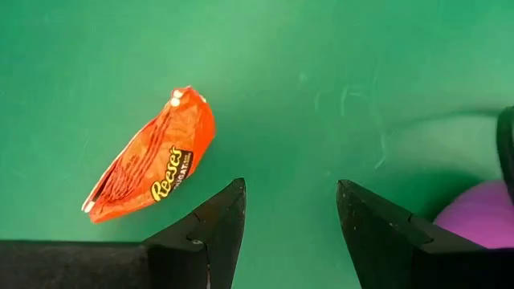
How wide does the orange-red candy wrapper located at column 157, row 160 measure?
Best guess: 3 cm.
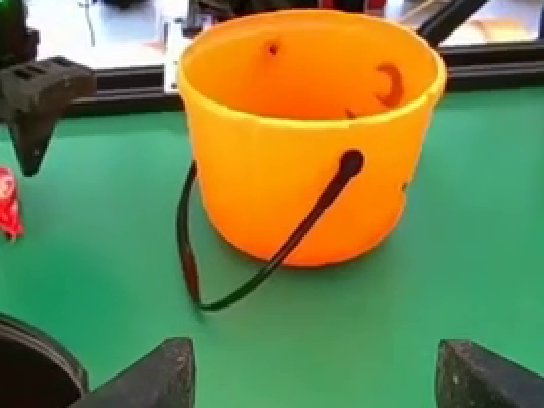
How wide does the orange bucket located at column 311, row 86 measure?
Best guess: 15 cm.
